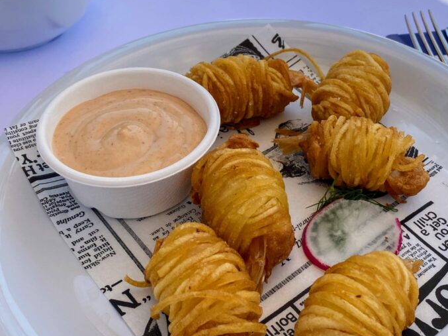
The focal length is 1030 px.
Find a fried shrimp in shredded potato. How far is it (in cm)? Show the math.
Pixel: (245, 204)
Edges: (220, 146), (272, 268)
Size in the image = sqrt((272 - 220)^2 + (268 - 146)^2) = 133 px
Real size: about 5.6 cm
Depth = focal length * real size / size in the image = 1030 * 5.6 / 133 = 43.4 cm
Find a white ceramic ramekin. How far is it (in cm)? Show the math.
Pixel: (145, 183)
Edges: (60, 175), (216, 105)
Size in the image = sqrt((216 - 60)^2 + (175 - 105)^2) = 171 px
Real size: about 7.6 cm
Depth = focal length * real size / size in the image = 1030 * 7.6 / 171 = 45.8 cm
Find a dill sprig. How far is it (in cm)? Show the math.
Pixel: (353, 195)
Edges: (309, 205), (395, 203)
Size in the image = sqrt((395 - 309)^2 + (205 - 203)^2) = 86 px
Real size: about 3.9 cm
Depth = focal length * real size / size in the image = 1030 * 3.9 / 86 = 46.7 cm
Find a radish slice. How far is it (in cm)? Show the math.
Pixel: (349, 232)
Edges: (302, 240), (399, 223)
Size in the image = sqrt((399 - 302)^2 + (240 - 223)^2) = 98 px
Real size: about 4.3 cm
Depth = focal length * real size / size in the image = 1030 * 4.3 / 98 = 45.2 cm
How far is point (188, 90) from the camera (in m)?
0.495
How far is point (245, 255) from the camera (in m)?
0.430
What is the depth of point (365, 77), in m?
0.498
